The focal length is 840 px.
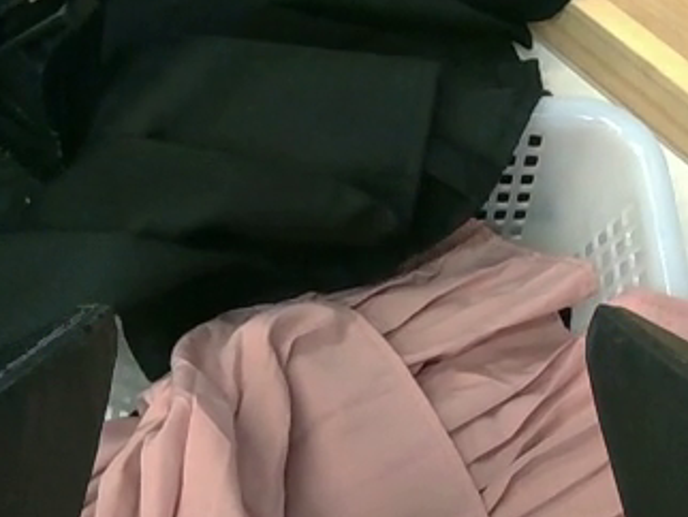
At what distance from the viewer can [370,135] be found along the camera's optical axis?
35.4cm

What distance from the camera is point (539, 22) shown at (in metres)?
0.500

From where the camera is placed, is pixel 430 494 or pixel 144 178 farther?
pixel 144 178

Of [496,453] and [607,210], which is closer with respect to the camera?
[496,453]

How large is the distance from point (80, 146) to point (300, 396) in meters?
0.152

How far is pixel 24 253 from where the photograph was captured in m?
0.352

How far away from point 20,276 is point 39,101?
0.074 m

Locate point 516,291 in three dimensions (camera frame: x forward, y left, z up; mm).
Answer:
(368, -76, -14)

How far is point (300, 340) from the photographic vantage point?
33.7cm

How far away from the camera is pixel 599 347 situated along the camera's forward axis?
145 millimetres

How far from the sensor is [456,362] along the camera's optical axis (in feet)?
1.163

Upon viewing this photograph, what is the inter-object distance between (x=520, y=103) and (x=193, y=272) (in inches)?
6.46

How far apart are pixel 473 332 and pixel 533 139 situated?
100 mm

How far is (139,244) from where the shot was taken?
33.5 cm

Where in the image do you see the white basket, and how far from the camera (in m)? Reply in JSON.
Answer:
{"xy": [601, 184], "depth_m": 0.384}

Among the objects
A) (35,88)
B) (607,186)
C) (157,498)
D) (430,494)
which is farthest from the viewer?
(607,186)

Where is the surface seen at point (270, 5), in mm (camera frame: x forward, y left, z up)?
(430, 38, 132)

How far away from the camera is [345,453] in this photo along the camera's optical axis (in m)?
0.317
